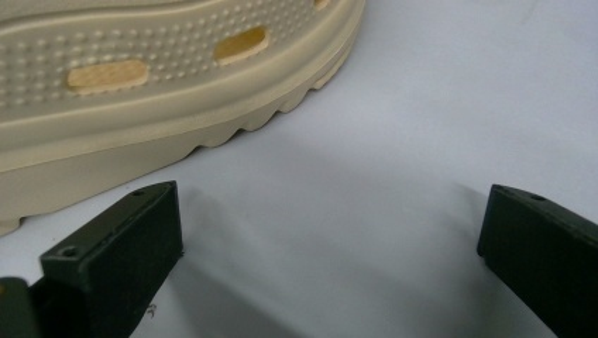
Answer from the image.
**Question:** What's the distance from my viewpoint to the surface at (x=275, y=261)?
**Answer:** around 4.8 inches

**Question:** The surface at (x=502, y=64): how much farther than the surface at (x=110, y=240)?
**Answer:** around 3.9 inches

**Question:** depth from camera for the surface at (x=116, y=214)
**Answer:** around 2.8 inches

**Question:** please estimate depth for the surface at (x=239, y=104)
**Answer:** around 5.3 inches

